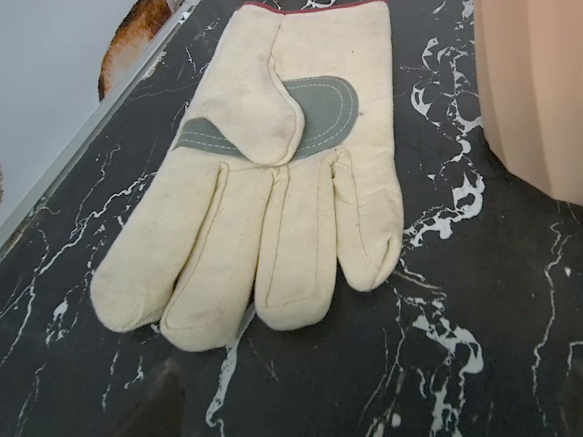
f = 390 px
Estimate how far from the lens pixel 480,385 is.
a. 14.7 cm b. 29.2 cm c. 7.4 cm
a
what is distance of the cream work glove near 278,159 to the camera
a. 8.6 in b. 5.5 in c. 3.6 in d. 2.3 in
a
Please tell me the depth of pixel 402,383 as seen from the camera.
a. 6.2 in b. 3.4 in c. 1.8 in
a
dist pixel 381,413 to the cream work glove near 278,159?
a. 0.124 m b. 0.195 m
a
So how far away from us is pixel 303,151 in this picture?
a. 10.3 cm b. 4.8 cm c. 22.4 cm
c
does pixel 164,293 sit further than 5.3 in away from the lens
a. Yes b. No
a
